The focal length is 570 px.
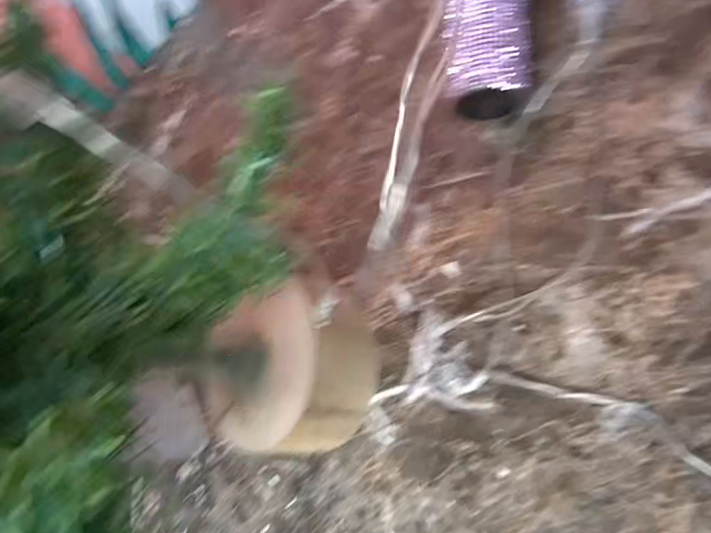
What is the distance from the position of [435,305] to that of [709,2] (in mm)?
164

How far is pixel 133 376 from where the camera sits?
192mm

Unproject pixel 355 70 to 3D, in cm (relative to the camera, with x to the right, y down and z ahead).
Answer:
(-0.1, -11.4, 36.9)

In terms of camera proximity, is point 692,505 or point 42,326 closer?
point 42,326

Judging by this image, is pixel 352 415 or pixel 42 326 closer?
pixel 42 326

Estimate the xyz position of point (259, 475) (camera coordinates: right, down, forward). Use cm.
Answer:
(-6.2, 12.6, 35.8)

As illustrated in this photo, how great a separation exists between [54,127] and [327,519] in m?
0.231

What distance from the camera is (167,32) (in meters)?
0.597

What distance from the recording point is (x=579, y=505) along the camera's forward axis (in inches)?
9.10

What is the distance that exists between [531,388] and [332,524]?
138mm

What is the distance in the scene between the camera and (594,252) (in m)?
0.248

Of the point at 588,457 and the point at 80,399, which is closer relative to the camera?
the point at 80,399

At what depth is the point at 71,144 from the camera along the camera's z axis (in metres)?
0.212

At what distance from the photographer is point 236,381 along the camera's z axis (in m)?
0.307

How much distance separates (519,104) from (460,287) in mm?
86

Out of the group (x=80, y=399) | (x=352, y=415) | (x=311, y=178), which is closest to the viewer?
(x=80, y=399)

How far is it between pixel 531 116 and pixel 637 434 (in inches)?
5.63

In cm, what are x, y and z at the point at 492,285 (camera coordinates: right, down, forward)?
(6.5, 0.9, 27.6)

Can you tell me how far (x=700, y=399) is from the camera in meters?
0.212

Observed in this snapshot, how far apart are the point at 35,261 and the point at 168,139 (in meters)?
0.350

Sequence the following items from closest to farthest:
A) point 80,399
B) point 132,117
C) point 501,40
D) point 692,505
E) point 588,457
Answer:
point 80,399
point 692,505
point 588,457
point 501,40
point 132,117

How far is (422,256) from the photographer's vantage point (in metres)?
0.307

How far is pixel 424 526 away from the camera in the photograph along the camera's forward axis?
0.900 feet
